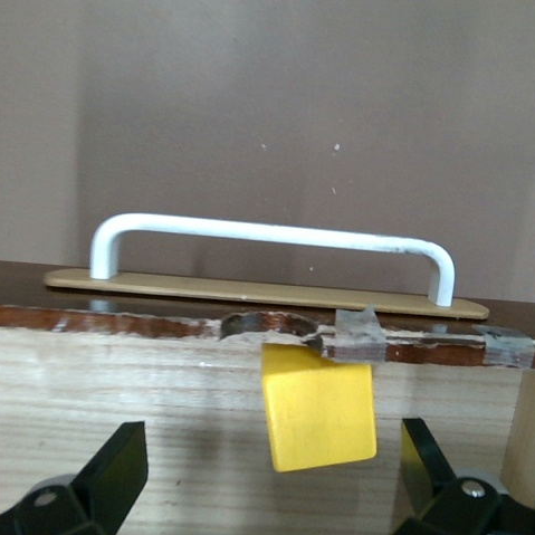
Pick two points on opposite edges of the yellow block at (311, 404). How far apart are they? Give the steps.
True size ≈ 4.7 cm
Edge pixels: (266, 408), (372, 400)
Size in the image = √((372 - 266)² + (408 - 400)²) = 106 px
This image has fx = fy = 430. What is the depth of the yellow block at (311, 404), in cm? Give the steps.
Depth = focal length · true size / size in the image = 430 · 4.7 / 106 = 19.1 cm
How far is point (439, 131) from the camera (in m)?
0.330
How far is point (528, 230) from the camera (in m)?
0.355
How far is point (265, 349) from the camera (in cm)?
20.4
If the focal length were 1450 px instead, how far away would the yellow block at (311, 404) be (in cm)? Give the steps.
Depth = focal length · true size / size in the image = 1450 · 4.7 / 106 = 64.3 cm
